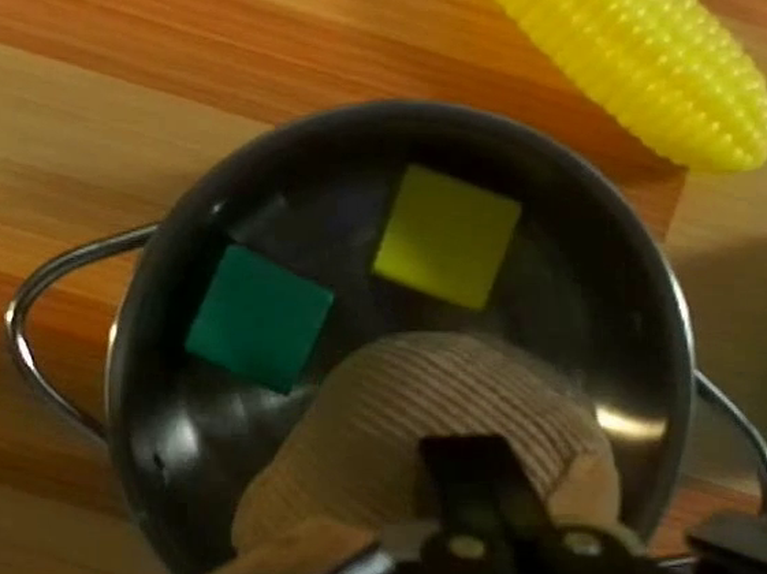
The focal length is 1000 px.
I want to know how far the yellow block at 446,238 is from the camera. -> I'd say 9.2in.
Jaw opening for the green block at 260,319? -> Something like 1.1in.
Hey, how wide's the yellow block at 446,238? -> That'd be about 1.1in.
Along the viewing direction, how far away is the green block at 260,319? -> 9.0in, roughly.
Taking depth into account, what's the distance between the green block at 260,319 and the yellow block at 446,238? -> I get 1.9in.
